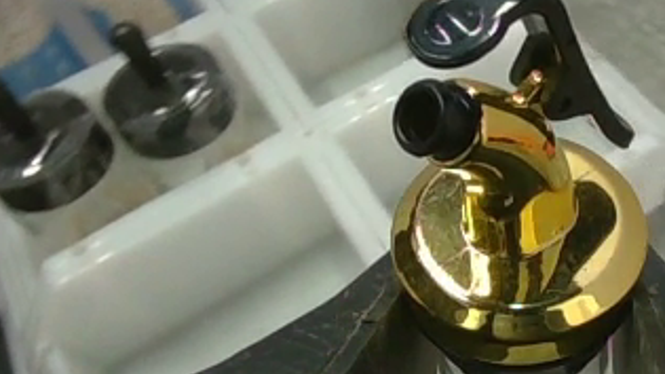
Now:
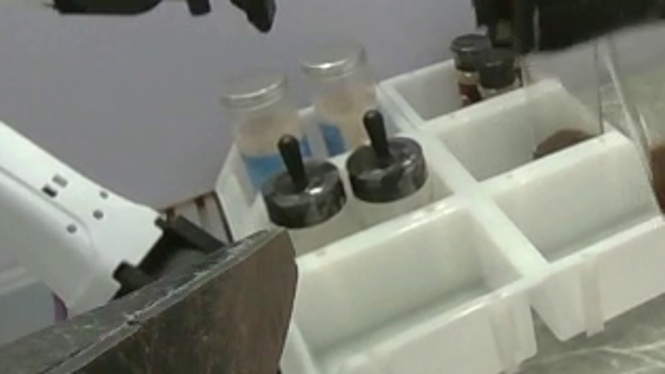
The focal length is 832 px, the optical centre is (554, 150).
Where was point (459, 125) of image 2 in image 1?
out of view
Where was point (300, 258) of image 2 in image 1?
[49, 263]
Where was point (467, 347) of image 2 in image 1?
out of view
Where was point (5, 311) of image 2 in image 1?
out of view
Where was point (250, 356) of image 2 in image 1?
on the gripper
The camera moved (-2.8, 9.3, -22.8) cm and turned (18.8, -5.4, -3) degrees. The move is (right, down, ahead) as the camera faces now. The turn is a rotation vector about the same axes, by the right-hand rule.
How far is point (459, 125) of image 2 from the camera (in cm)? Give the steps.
Match in image 1: out of view, so can't triangulate
Depth ≈ 75.8 cm
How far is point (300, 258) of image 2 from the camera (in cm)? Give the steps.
Match in image 1: (49, 263)
Lens distortion: small
With the camera's turn undone = (49, 263) rotated by (-18.8, 5.4, 3) degrees = (96, 523)
Parallax in y = 523 - 258 = 265 px
Pixels from centre = 523 - 150 = 373 px
Depth = (focal length × move down - pixels from centre × move ahead) / parallax = (832 × 9.3 - 373 × (-22.8)) / 265 = (7737.6 - (-8504.4)) / 265 = 16242 / 265 = 61.3 cm
